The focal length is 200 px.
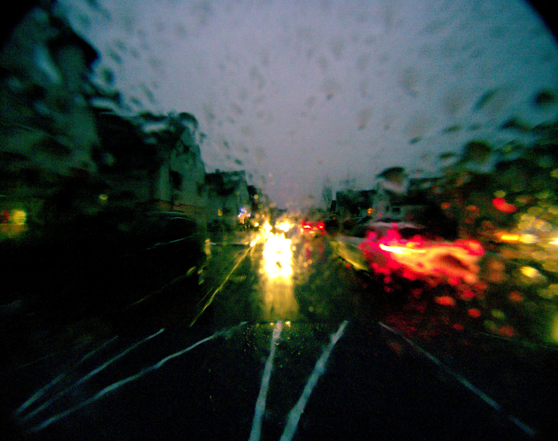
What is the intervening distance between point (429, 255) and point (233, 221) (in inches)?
1201

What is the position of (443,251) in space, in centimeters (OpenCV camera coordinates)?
(279, 49, 335)

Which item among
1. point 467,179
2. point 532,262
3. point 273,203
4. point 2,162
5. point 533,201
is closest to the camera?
point 2,162

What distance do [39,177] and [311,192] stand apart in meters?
35.8

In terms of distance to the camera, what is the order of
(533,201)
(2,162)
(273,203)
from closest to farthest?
(2,162)
(533,201)
(273,203)

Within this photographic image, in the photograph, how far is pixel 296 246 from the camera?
11866 mm

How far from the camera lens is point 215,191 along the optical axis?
105ft

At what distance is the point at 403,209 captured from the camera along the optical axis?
34108 millimetres

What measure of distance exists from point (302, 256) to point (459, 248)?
19.5ft

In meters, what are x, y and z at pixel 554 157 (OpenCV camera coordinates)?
(21.90, -5.17, 15.64)

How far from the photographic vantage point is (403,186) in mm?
36443

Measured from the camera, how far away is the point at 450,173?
777 centimetres

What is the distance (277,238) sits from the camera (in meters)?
19.5

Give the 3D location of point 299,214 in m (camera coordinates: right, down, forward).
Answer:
(6.76, -3.04, 69.44)

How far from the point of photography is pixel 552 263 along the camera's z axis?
4.50m

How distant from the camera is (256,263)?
25.7ft

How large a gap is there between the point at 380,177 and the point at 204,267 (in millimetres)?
40966

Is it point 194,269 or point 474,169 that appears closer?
point 194,269

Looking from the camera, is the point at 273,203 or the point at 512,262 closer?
the point at 512,262

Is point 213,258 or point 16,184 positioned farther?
point 213,258

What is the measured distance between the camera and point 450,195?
25.5 ft

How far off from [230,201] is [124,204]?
20292 mm

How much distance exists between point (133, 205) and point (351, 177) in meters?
16.4
